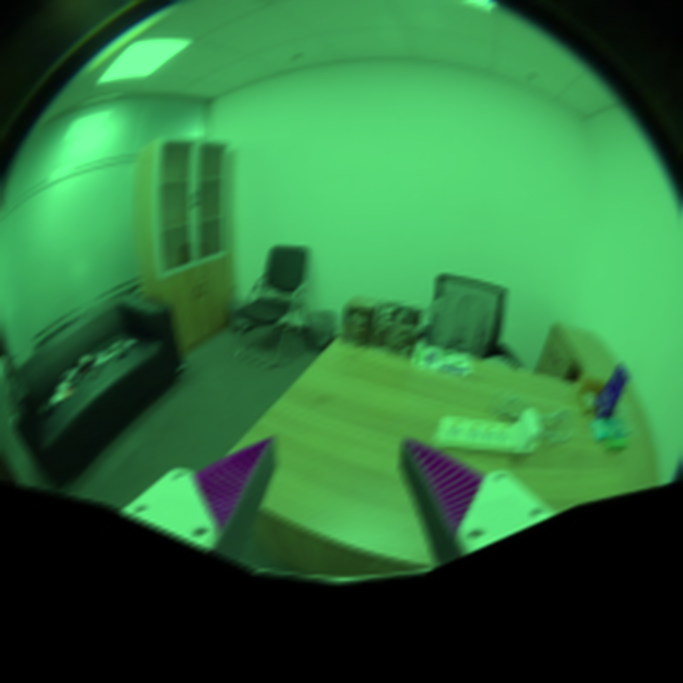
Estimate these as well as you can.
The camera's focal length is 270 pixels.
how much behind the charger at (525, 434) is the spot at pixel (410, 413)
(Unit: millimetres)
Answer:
194
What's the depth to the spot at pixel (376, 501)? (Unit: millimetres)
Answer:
429
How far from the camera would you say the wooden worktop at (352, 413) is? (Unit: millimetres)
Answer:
638
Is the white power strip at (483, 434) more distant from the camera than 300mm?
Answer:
yes
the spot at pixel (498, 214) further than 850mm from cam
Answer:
yes
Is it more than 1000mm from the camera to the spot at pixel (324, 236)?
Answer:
yes
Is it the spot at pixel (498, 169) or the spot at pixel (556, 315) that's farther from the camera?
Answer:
spot at pixel (556, 315)
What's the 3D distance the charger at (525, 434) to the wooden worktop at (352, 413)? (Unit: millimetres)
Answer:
421
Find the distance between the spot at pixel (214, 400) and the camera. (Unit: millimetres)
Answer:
1625
